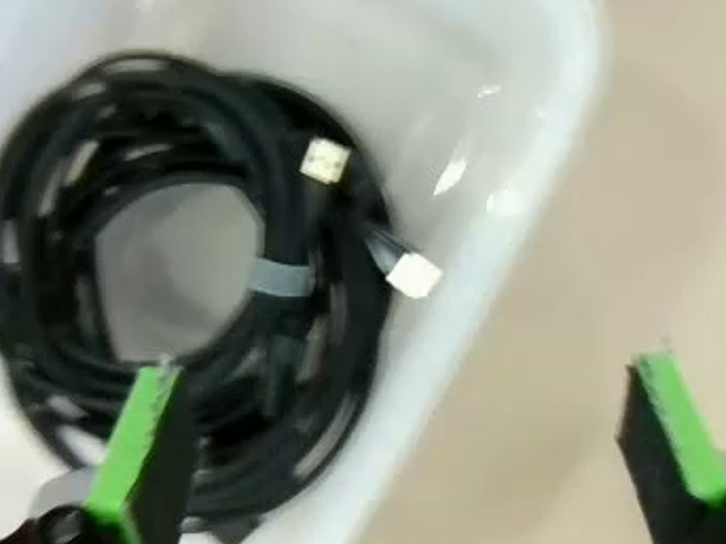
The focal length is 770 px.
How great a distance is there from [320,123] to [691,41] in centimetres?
16.9

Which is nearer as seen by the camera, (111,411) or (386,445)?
(386,445)

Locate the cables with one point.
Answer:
(180,280)

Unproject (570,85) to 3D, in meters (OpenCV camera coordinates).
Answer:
(0.060, -0.054, 0.211)

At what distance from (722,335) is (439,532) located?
163mm

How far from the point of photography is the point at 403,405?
236mm

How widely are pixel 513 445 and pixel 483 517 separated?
3.9 centimetres

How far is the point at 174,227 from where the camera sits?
34.0cm

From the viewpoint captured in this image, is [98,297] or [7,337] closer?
[7,337]

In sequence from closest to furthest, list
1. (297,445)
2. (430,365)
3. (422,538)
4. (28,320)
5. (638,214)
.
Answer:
(430,365) → (297,445) → (28,320) → (638,214) → (422,538)

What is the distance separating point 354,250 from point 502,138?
3.58 inches

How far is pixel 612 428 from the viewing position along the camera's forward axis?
13.28 inches

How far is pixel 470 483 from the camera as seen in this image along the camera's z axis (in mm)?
350

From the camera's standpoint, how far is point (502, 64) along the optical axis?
31.9 cm

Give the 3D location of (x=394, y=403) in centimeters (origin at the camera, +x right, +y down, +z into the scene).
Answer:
(1.0, 4.1, 23.5)

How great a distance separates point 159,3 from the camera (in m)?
0.32

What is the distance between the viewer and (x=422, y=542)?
1.170ft

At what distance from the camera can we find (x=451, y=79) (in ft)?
1.05

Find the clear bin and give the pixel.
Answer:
(549, 39)
